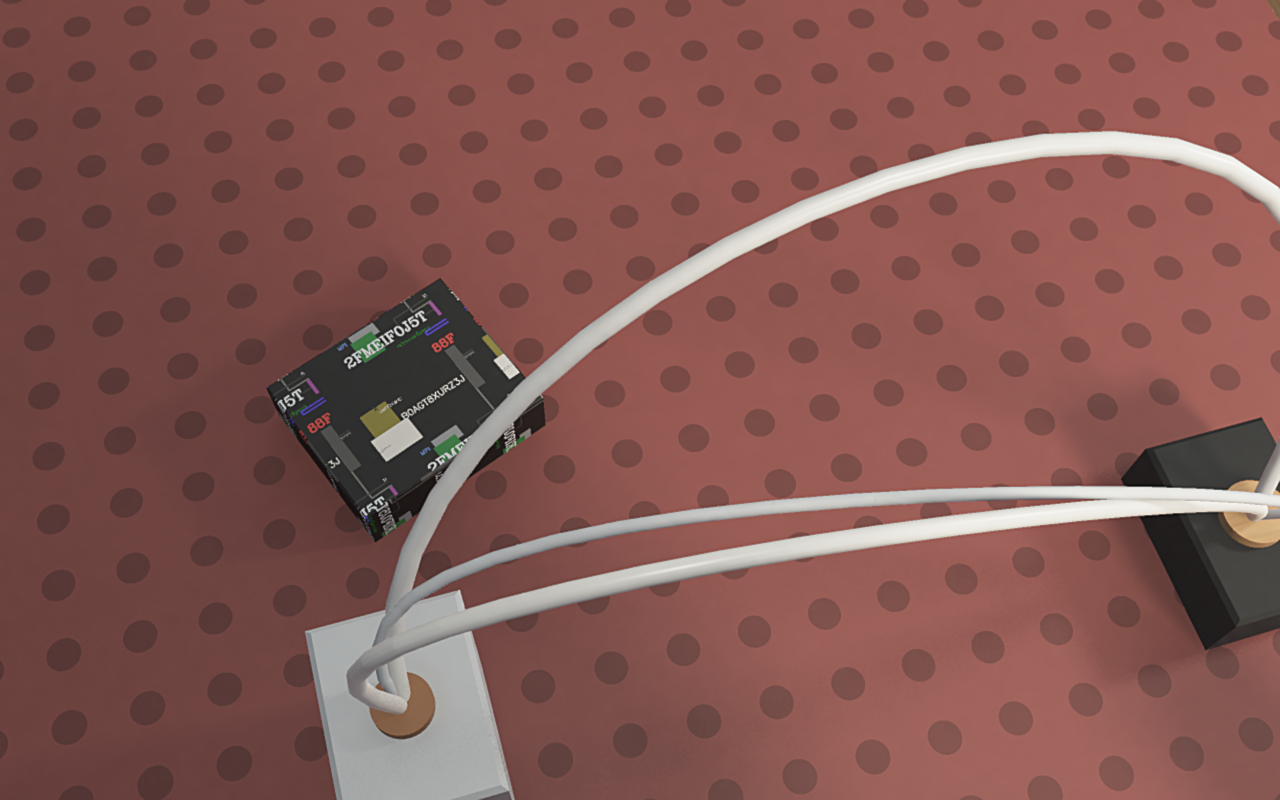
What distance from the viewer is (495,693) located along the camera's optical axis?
539 millimetres

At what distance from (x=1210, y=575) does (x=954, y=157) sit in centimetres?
24.7

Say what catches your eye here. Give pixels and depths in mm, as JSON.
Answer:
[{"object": "box", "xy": [401, 405], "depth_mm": 566}]

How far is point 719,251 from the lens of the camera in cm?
37.7

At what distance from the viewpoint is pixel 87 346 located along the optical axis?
607 millimetres

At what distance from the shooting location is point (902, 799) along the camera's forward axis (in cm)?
52.4

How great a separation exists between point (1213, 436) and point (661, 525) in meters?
0.288

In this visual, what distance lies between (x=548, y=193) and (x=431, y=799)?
0.316m

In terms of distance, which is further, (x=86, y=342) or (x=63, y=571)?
(x=86, y=342)

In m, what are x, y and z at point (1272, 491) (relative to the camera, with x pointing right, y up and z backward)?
(0.244, -0.035, -0.529)

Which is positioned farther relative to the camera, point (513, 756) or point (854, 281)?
point (854, 281)

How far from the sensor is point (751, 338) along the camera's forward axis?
2.019ft

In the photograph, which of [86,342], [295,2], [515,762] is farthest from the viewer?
[295,2]

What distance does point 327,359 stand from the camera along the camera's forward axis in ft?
1.886

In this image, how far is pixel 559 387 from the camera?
602 mm

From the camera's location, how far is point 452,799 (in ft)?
1.401

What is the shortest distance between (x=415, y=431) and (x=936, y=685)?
0.766 ft

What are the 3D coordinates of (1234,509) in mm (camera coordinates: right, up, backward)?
(200, -37, -461)
